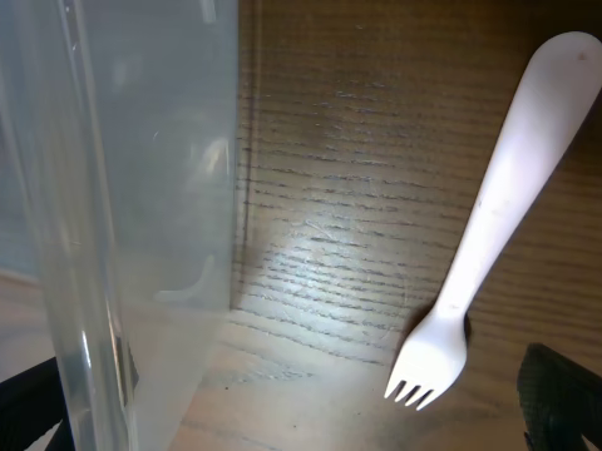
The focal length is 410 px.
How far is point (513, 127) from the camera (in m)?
0.126
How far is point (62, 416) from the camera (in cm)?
7.7
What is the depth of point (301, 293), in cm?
17.2
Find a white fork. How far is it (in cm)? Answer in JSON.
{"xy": [492, 226], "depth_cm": 14.2}
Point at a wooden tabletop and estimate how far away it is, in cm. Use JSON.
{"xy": [335, 149], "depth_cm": 14.4}
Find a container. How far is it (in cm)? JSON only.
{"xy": [109, 188], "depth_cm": 16.0}
